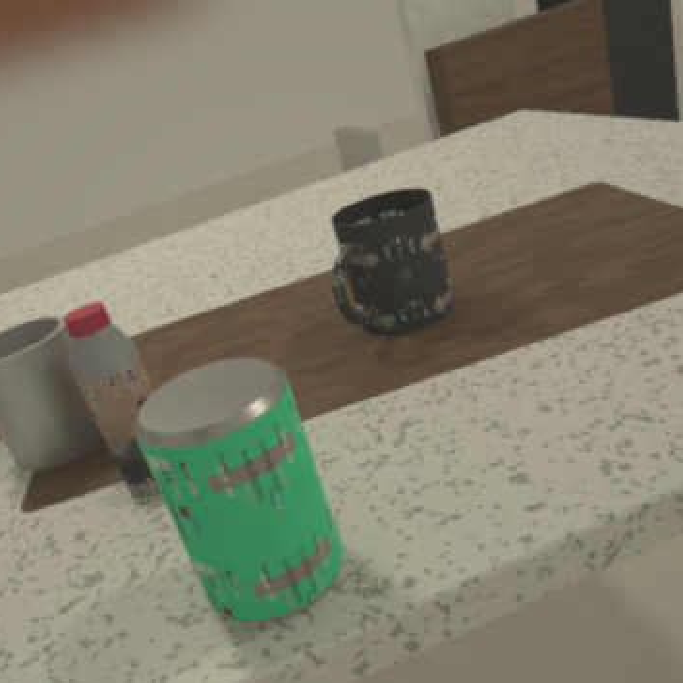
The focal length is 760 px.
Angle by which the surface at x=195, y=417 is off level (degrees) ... 0°
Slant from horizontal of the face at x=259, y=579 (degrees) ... 90°
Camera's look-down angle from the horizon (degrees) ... 23°
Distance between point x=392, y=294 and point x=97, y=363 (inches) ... 9 inches
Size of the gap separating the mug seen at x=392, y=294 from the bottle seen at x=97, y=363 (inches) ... 6 inches
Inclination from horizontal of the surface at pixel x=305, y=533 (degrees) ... 90°
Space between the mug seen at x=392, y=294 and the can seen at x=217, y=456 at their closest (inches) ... 8 inches
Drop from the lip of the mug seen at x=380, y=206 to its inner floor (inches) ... 4 inches
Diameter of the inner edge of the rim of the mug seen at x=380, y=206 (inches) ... 3 inches
